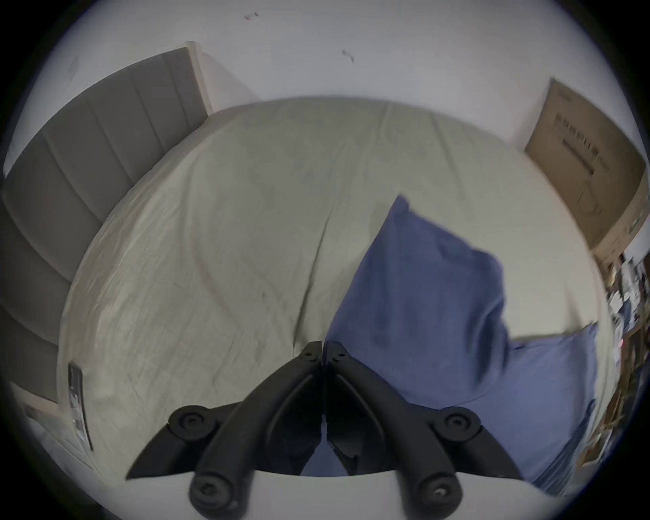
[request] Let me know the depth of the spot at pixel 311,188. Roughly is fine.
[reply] About 245 mm.
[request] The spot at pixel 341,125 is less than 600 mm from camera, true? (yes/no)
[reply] Yes.
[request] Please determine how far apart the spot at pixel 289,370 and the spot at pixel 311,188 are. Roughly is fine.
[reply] About 222 mm.
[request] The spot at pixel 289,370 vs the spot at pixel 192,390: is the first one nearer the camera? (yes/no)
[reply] Yes.
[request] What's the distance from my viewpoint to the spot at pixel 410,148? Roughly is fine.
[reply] About 319 mm.
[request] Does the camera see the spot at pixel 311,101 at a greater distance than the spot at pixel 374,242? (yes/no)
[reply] Yes.
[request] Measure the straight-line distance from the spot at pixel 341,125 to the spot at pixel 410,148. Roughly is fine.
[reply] About 166 mm.
